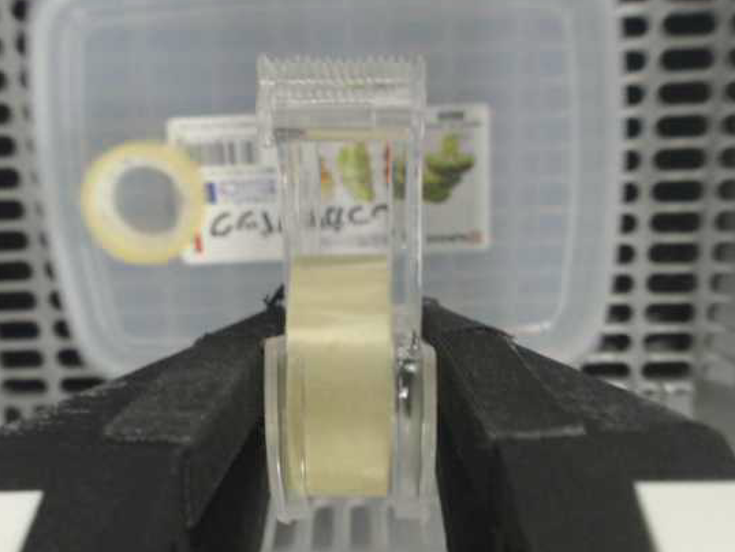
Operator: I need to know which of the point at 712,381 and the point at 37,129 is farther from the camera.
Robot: The point at 712,381 is the more distant one.
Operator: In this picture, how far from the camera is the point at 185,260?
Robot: The camera is 0.324m from the point at 185,260.
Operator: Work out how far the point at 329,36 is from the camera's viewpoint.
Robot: Roughly 0.305m from the viewpoint.
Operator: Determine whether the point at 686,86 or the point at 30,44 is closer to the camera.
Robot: It's the point at 30,44.
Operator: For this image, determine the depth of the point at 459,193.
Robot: The depth is 0.318m.
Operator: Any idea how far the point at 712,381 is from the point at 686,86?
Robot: Estimated: 0.138m.
